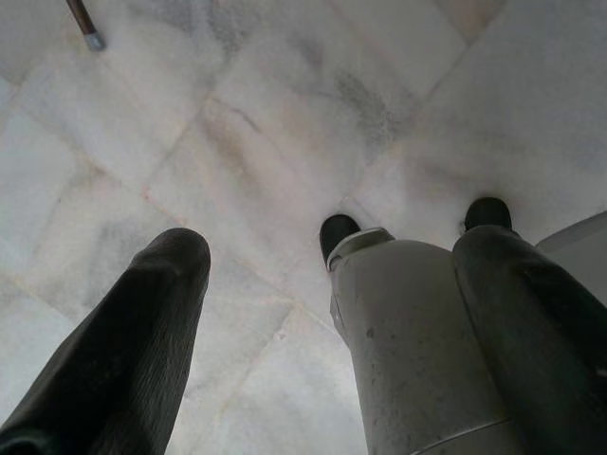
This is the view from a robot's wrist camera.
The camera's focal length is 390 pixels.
Q: Range to point column 483, row 330 in centimeters?
A: Roughly 8.6cm
Q: Please compute the straight-line distance between point column 283, row 118 and point column 332, row 149. [centimeters]
A: Roughly 9.0cm
Q: depth from camera for point column 283, row 118
[centimeters]
A: Roughly 59.6cm
Q: Which one's nearer, point column 332, row 149 or point column 176, row 381?
A: Point column 176, row 381
Q: please estimate depth for point column 177, row 71
[centimeters]
A: Roughly 60.0cm
Q: how far is point column 176, row 381 from point column 165, row 200 in real life
[centimeters]
A: Roughly 58.2cm
